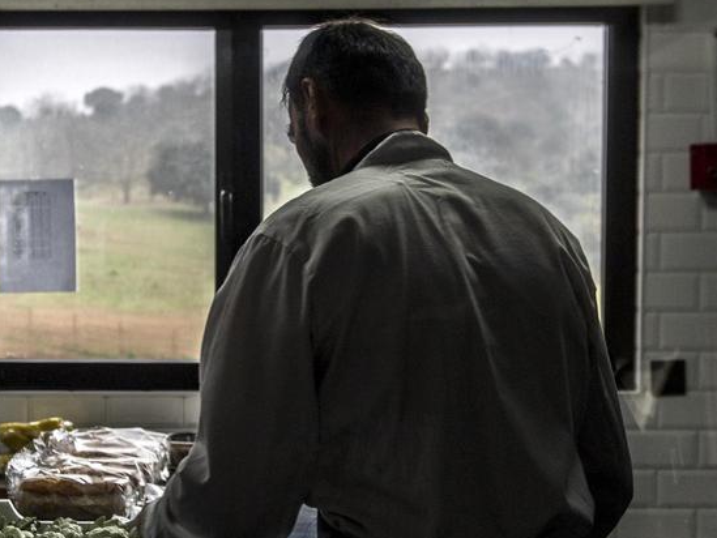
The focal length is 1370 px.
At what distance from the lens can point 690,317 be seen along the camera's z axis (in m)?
3.95

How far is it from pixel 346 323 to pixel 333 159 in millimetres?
383

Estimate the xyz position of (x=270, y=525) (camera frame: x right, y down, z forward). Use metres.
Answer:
(-0.12, 0.34, 1.79)

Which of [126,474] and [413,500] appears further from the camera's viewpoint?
[126,474]

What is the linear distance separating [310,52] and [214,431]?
24.3 inches

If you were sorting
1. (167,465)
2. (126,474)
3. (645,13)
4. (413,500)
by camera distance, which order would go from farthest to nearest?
(645,13) → (167,465) → (126,474) → (413,500)

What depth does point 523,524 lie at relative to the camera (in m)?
1.80

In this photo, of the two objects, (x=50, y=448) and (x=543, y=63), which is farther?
(x=543, y=63)

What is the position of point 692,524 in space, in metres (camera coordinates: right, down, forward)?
(0.95, 0.73, 3.94)

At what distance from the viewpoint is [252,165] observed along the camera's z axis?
3950 mm

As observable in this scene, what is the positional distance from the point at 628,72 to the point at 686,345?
79 centimetres

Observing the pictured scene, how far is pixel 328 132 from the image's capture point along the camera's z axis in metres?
2.07

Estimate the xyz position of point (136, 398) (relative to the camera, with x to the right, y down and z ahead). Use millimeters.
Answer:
(-640, 375, 3901)

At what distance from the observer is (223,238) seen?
3958 mm

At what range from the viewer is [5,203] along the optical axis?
13.0 ft

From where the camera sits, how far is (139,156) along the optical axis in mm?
3987

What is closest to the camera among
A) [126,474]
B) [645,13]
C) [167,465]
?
[126,474]

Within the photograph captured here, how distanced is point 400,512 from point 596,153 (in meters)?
2.39

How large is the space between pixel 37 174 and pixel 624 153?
1.70 m

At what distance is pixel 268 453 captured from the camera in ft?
5.76

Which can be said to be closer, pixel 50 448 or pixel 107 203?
pixel 50 448

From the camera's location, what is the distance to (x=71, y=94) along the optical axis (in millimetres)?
3978

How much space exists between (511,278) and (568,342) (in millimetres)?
133
